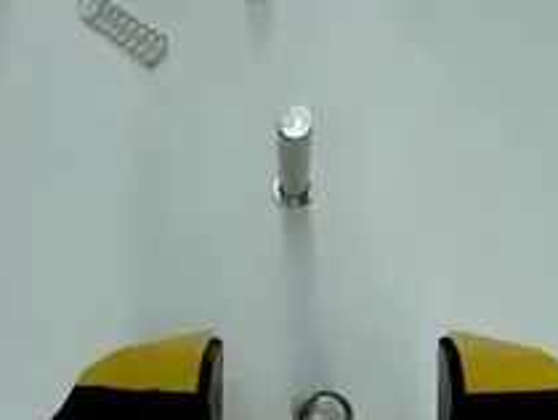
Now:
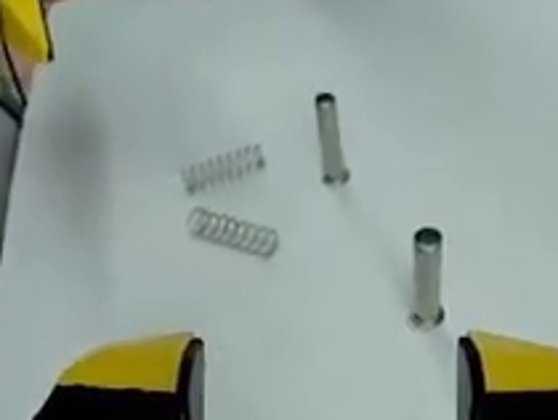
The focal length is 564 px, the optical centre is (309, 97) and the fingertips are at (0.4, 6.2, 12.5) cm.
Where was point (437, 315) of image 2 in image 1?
[303, 193]
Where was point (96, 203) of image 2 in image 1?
out of view
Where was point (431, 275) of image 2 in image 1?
[301, 153]
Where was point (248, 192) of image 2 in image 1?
out of view
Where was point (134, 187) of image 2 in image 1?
out of view
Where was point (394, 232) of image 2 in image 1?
[299, 72]
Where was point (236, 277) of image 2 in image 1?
[117, 81]
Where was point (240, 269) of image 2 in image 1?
[122, 73]
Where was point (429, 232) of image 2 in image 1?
[300, 116]
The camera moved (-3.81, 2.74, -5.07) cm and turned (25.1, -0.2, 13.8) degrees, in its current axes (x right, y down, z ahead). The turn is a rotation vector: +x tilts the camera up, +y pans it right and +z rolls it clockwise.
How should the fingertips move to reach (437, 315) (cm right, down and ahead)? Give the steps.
Match in image 1: (303, 193)
Lens distortion: too large to triangulate
Estimated depth ≈ 23.9 cm
Right of the camera ≈ 5.8 cm
Down from the camera ≈ 9.9 cm
Offset = (right, down, depth) − fingertips = (5.8, 9.9, 23.9) − (0.4, 6.2, 12.5) = (5.4, 3.7, 11.4) cm
If I closed now, would that point be between the fingertips? no
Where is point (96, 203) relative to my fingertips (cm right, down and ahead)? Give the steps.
Match in image 1: out of view, so can't triangulate
Estimated depth ≈ 34.0 cm
Right of the camera ≈ -13.7 cm
Down from the camera ≈ 6.8 cm
Offset = (right, down, depth) − fingertips = (-13.7, 6.8, 34.0) − (0.4, 6.2, 12.5) = (-14.1, 0.6, 21.5) cm
If I closed now, would that point be between the fingertips? no
